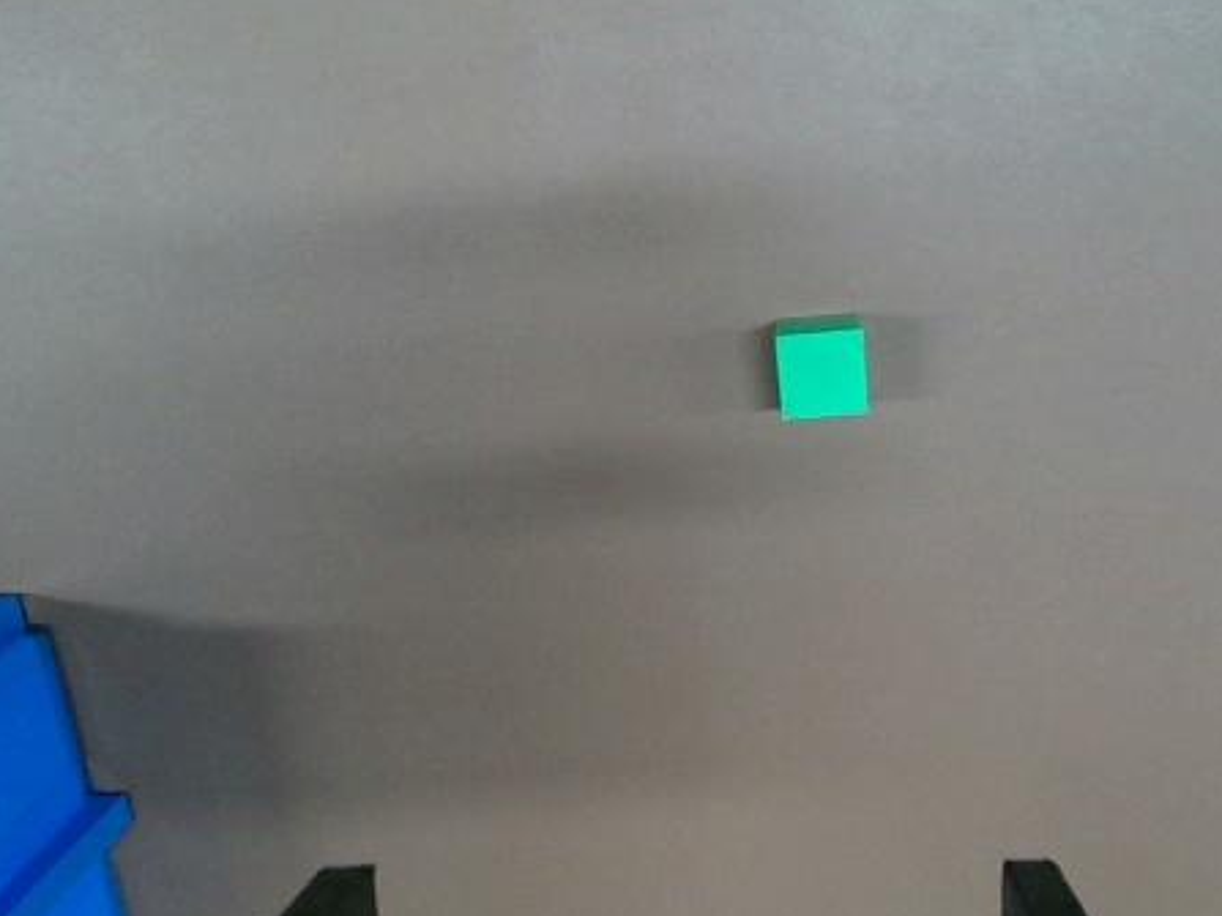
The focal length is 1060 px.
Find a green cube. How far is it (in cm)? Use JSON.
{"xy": [824, 375], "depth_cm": 43.0}
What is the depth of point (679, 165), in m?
0.430
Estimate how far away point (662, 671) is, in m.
0.511
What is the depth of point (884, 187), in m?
0.430
